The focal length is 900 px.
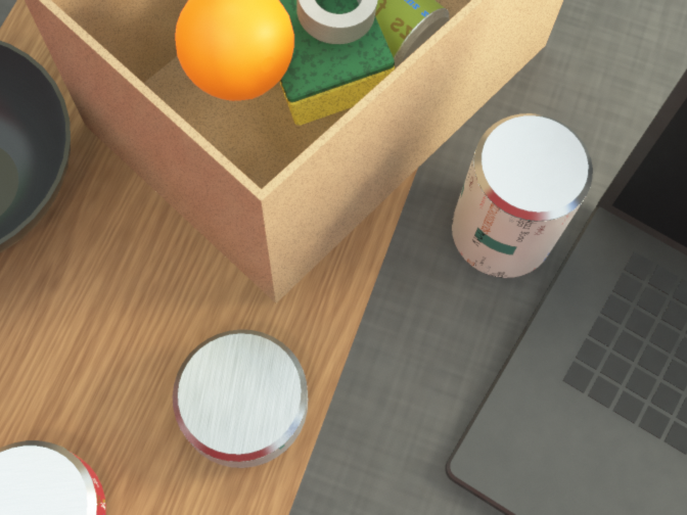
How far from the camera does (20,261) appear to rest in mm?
636

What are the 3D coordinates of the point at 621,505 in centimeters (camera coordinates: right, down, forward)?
(17.8, 15.9, 57.4)

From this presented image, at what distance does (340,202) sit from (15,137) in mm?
255

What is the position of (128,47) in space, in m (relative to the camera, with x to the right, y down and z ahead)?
(-0.151, -0.148, 0.641)

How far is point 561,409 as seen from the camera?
0.60 meters

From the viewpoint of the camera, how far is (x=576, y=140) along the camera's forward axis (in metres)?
0.56

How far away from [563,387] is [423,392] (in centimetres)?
9.4

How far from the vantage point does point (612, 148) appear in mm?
681

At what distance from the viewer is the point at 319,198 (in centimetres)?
54.3

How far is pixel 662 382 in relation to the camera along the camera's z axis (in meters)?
0.60

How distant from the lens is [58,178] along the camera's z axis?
1.934 ft

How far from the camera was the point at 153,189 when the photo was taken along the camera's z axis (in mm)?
659

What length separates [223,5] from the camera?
1.722ft

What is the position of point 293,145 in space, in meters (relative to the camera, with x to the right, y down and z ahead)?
(-0.037, -0.083, 0.671)

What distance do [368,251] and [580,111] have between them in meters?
0.20

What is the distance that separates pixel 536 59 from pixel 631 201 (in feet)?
0.49

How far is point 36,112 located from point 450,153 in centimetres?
30.1
